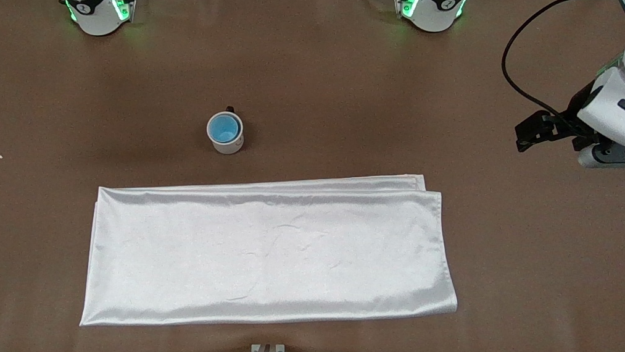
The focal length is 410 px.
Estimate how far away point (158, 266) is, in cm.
103.2
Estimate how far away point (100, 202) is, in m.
1.067
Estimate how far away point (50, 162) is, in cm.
113.8
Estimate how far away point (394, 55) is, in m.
1.238
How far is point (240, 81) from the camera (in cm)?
121.4
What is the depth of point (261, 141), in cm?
114.5
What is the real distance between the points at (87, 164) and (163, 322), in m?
0.478
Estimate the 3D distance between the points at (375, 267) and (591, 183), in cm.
64.0
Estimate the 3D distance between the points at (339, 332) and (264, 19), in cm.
92.4
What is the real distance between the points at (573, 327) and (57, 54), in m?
1.575
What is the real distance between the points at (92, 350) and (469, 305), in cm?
91.5
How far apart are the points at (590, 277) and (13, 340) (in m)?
1.419
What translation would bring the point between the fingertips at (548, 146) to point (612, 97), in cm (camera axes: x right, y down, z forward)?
-6.5, -4.9, -19.8
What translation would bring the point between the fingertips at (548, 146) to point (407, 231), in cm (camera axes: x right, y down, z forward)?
-9.7, 20.6, 37.6
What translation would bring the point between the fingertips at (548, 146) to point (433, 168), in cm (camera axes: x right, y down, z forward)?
-0.2, 4.5, 44.3
